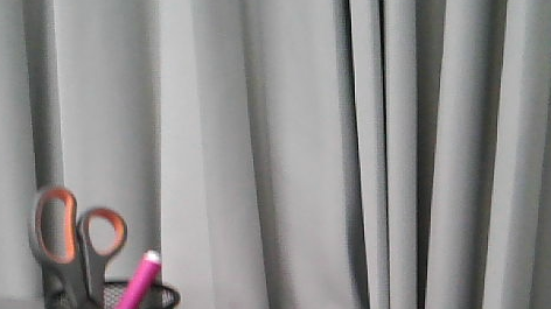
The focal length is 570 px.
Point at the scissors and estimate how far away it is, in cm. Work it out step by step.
Position in the image: (78, 267)
Edges: (30, 235), (108, 262)
Span in pixels = √((108 − 30)² + (262 − 235)²) = 83 px
True span ≈ 6.0 cm
Depth = focal length × true span / span in pixels = 570 × 6.0 / 83 = 41.2 cm
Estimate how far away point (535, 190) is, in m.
0.590
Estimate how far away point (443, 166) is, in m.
0.608
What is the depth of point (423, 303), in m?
0.647
